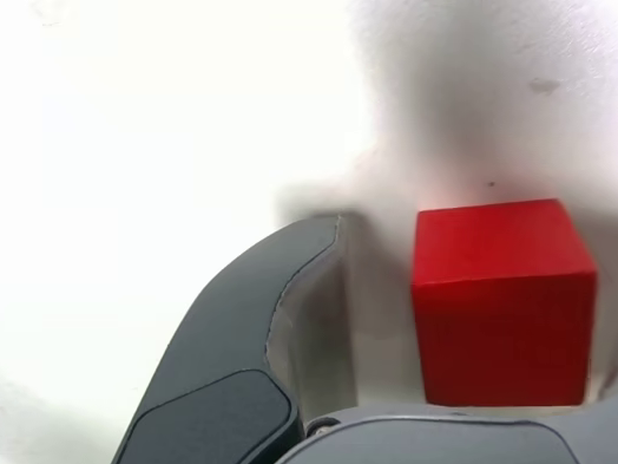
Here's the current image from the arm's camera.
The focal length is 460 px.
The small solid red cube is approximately 40 millimeters in width.
